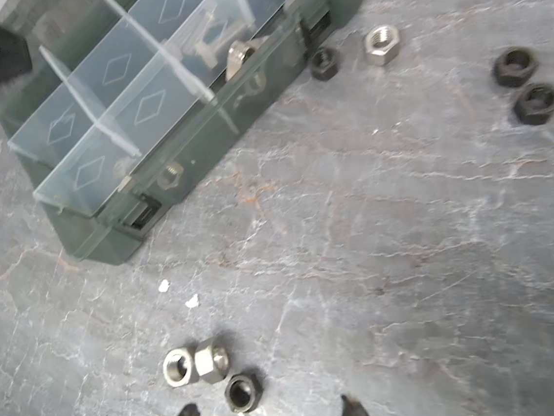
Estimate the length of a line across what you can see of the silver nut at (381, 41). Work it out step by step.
Actual size ≈ 2.8 cm
Endpoints: (380, 26), (385, 65)
Apparent size = √((385 − 380)² + (65 − 26)²) = 39 px
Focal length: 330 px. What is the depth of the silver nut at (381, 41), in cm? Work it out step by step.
Depth = focal length × actual size ÷ apparent size = 330 × 2.8 ÷ 39 = 23.7 cm
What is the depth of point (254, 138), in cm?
27.3
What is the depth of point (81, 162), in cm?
26.3
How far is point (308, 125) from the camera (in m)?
0.260
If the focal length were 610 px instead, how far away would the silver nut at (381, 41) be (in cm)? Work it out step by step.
Depth = focal length × actual size ÷ apparent size = 610 × 2.8 ÷ 39 = 43.8 cm
